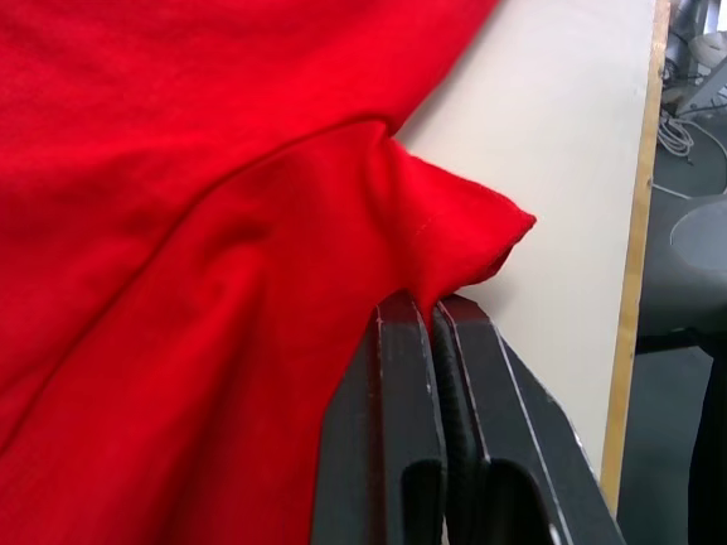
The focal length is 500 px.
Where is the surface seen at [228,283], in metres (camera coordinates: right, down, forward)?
(-0.029, 0.002, 0.107)

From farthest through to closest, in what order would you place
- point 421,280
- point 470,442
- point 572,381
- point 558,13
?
point 558,13 → point 572,381 → point 421,280 → point 470,442

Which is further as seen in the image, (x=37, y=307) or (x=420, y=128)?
(x=420, y=128)

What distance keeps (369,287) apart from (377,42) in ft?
0.33

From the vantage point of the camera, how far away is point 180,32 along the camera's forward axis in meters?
0.14

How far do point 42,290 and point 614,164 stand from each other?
0.543 ft

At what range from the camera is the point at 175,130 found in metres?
0.13

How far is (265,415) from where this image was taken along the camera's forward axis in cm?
9.4

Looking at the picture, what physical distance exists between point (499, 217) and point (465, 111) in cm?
7.8

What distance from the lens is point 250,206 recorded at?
116 mm

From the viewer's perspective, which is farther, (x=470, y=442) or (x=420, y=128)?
(x=420, y=128)

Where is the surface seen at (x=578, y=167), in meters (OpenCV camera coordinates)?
(0.069, -0.034, 0.159)

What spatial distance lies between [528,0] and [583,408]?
17.3cm

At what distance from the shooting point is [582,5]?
21.1 centimetres

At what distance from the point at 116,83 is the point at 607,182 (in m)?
0.15

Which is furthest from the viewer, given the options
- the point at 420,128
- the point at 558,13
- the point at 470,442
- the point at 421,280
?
the point at 558,13

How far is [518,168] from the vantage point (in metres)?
0.15

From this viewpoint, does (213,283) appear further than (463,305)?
Yes

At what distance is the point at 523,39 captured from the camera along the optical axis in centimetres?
19.2

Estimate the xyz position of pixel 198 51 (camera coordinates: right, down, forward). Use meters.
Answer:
(-0.048, -0.064, 0.143)

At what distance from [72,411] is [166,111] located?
0.08 m

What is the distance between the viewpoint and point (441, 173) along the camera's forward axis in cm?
11.4

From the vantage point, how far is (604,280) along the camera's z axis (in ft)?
0.44
